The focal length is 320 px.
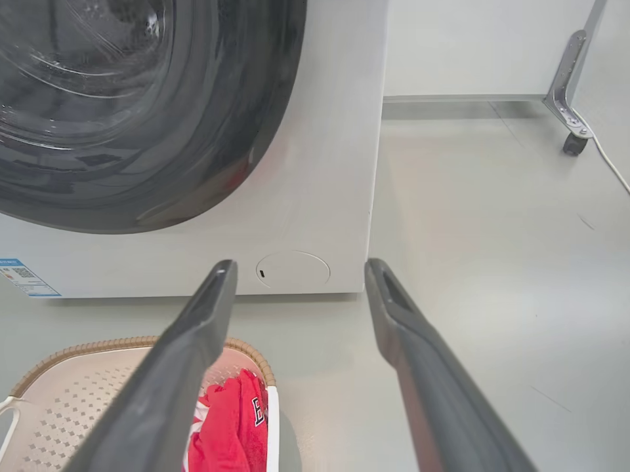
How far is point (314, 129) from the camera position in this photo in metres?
0.342

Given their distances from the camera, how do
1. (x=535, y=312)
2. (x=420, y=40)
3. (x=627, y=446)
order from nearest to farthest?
(x=627, y=446) → (x=535, y=312) → (x=420, y=40)

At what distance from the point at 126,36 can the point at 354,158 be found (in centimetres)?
25.5

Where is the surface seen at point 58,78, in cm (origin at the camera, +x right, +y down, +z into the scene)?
(-27.6, -17.1, 34.9)

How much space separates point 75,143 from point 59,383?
0.921 ft

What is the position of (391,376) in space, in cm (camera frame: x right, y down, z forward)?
(11.4, 21.1, 46.9)

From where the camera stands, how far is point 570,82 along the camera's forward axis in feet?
2.907

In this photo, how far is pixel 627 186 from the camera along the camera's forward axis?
727 mm

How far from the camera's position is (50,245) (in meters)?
0.469

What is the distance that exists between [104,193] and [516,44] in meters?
0.978

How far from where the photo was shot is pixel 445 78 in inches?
35.72

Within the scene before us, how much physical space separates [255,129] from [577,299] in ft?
1.933

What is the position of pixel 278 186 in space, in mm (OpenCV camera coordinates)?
(-44, -59, 393)

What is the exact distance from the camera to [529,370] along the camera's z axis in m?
0.456

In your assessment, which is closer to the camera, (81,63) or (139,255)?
(81,63)

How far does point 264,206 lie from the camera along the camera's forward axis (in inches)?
16.27

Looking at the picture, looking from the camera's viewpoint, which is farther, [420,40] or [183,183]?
[420,40]

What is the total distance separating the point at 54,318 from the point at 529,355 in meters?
0.830

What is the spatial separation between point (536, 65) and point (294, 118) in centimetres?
86.7

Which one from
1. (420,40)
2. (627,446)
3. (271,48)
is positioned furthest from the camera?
(420,40)

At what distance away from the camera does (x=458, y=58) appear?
0.866 meters

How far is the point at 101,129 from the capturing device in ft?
1.153

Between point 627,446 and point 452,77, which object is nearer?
point 627,446
